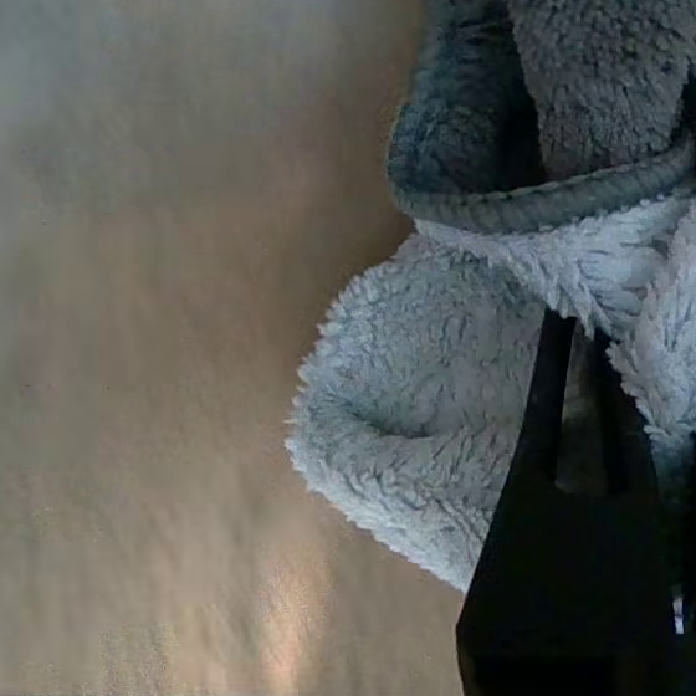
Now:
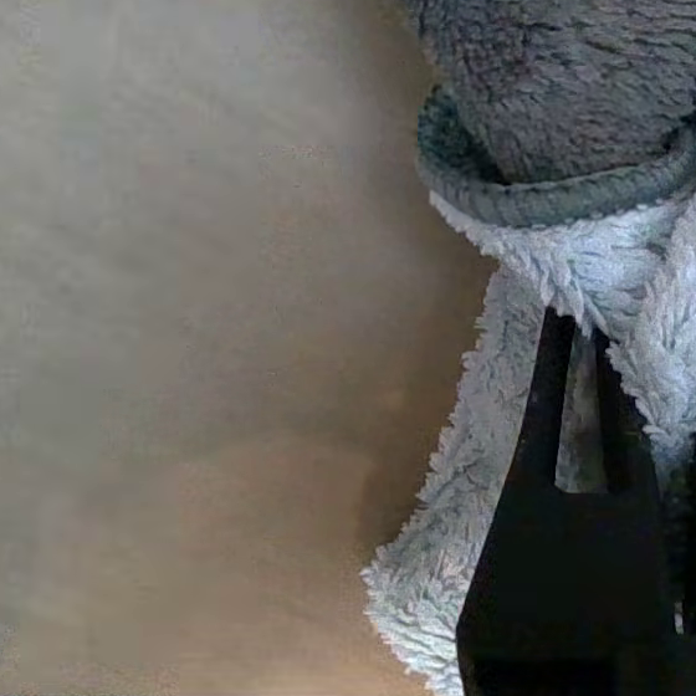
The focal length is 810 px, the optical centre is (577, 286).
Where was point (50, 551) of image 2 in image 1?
out of view
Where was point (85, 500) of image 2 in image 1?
out of view
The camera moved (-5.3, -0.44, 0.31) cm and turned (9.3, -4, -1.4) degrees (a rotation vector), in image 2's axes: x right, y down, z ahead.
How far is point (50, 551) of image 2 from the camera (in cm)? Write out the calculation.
In image 1: out of view, so can't triangulate
Estimated depth ≈ 12.4 cm
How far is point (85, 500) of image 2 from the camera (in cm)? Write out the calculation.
In image 1: out of view, so can't triangulate
Estimated depth ≈ 12.6 cm
